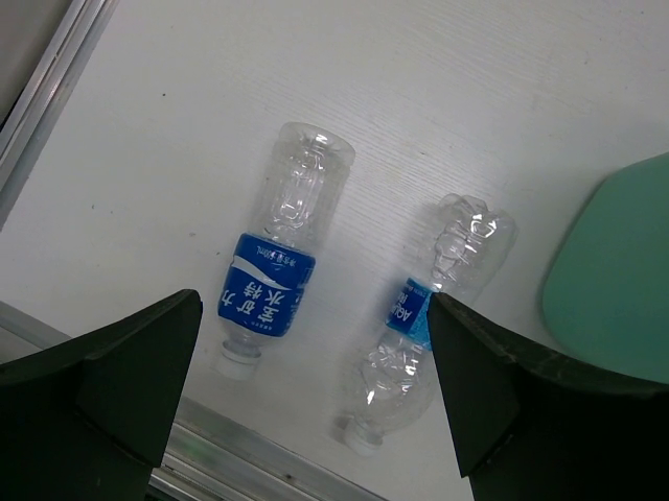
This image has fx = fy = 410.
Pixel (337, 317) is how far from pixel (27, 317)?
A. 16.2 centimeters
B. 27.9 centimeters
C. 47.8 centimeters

B. 27.9 centimeters

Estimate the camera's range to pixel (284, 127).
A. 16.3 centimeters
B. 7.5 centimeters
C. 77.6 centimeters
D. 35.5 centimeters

D. 35.5 centimeters

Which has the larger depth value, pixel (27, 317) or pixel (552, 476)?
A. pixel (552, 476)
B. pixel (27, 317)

B. pixel (27, 317)

